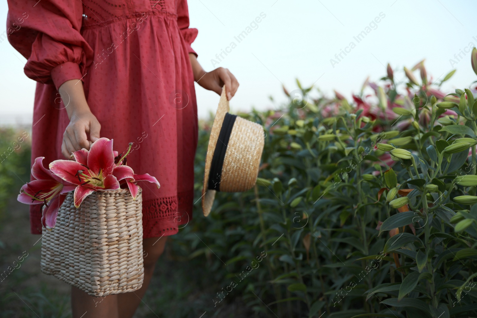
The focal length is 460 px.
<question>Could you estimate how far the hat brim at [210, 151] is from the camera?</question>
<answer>115.5 centimeters</answer>
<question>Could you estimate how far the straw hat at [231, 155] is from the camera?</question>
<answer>119.5 centimeters</answer>
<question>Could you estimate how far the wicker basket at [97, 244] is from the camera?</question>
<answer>92.3 centimeters</answer>
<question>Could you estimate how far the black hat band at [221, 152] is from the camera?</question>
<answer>119.1 centimeters</answer>
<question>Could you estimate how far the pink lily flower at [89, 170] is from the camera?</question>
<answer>92.0 centimeters</answer>
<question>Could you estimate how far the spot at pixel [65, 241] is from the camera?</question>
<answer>97.5 centimeters</answer>
